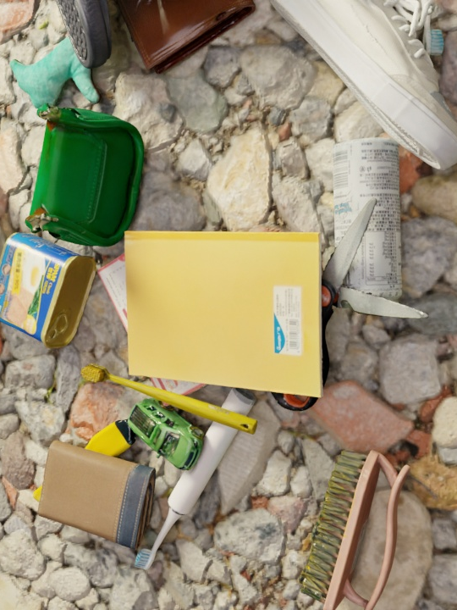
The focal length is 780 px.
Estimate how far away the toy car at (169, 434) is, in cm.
77.1
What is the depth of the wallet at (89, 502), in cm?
80.1
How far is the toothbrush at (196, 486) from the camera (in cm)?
77.7
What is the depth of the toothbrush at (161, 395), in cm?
75.8
